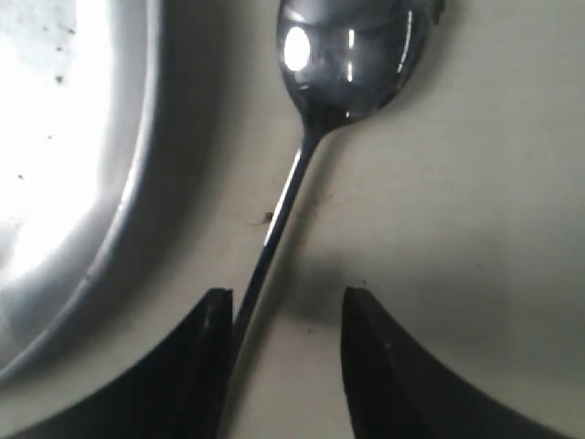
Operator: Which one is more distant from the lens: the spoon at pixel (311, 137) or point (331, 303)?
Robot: The farther one is point (331, 303).
